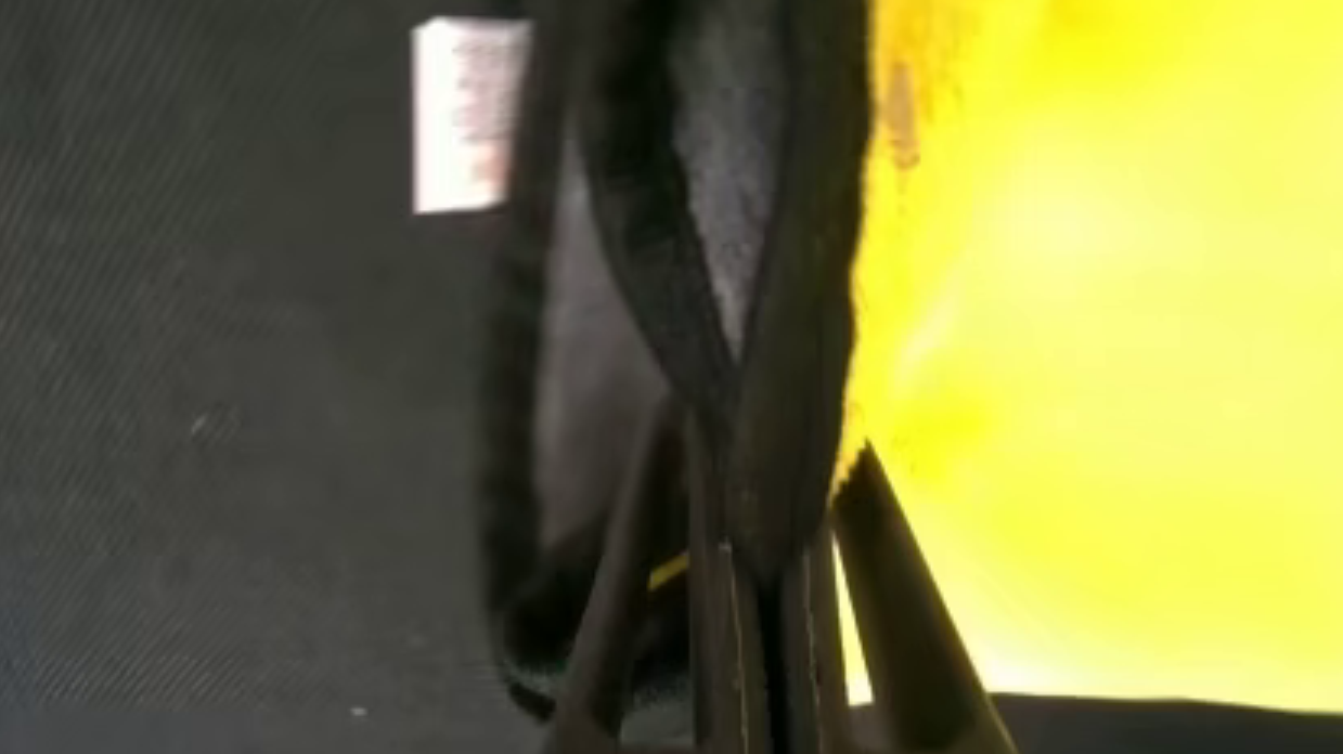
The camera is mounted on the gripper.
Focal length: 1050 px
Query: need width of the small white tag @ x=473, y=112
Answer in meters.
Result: 0.016 m
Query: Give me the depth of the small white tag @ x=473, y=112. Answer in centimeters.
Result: 16.2 cm
